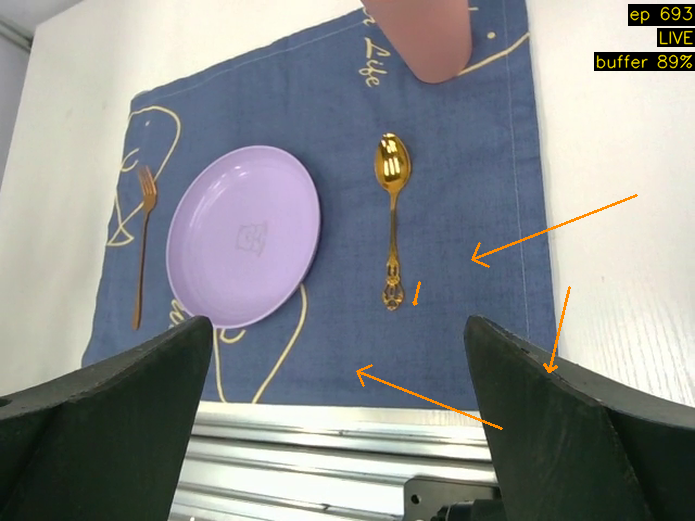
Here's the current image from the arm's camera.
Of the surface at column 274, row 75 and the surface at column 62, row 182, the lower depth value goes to the surface at column 274, row 75.
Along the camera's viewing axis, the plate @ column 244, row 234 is 47cm out.
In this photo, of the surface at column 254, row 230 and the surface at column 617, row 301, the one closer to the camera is the surface at column 617, row 301.
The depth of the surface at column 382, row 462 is 36cm.
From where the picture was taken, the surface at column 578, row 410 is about 8cm away.
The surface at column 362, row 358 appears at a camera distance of 38cm.
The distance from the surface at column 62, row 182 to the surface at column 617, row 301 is 75cm.
